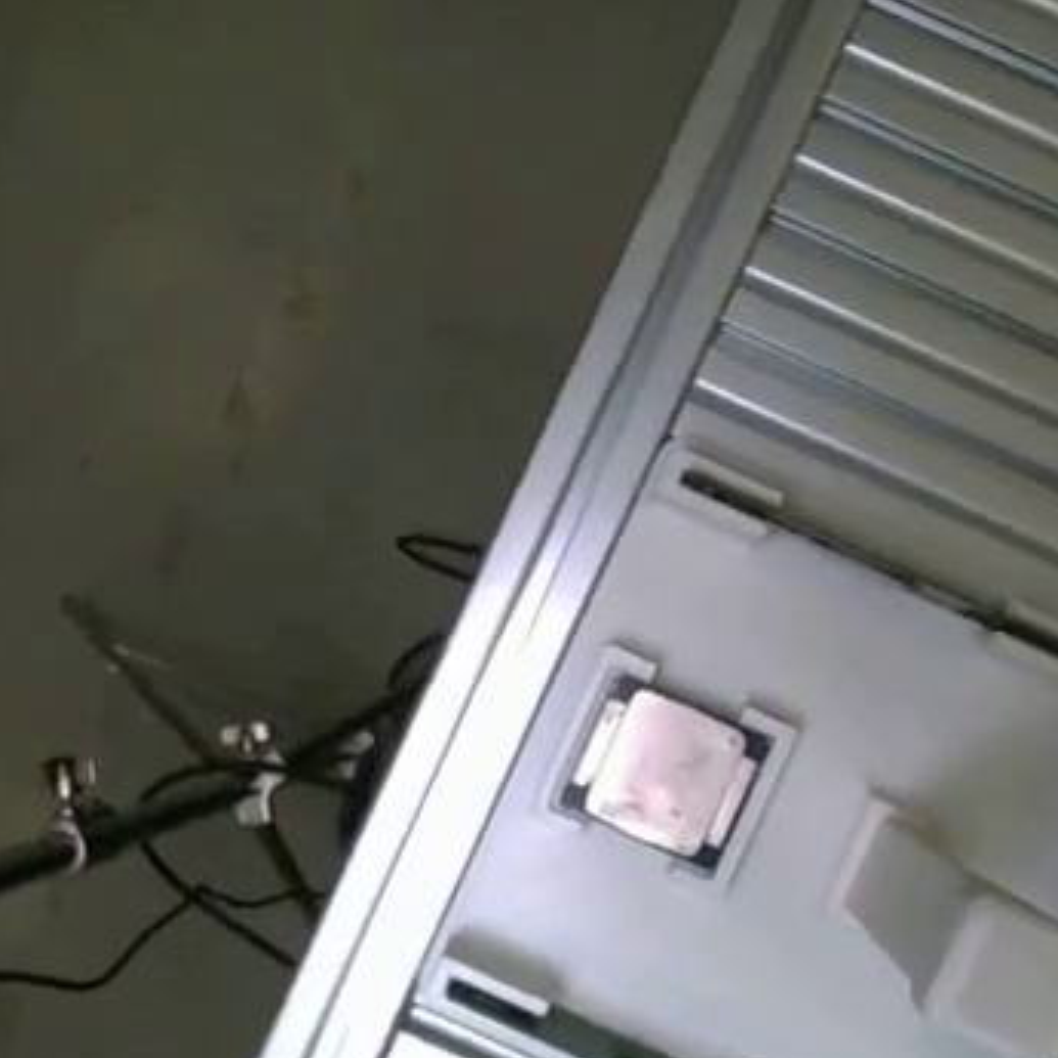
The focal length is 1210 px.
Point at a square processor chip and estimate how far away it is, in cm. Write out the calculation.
Position in the image: (663, 771)
Edge pixels: (589, 737), (740, 805)
Apparent size = √((740 − 589)² + (805 − 737)²) = 166 px
Actual size ≈ 5.0 cm
Distance = focal length × actual size ÷ apparent size = 1210 × 5.0 ÷ 166 = 36.4 cm
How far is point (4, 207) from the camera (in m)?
1.29
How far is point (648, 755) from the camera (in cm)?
36.5
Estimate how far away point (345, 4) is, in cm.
128.5
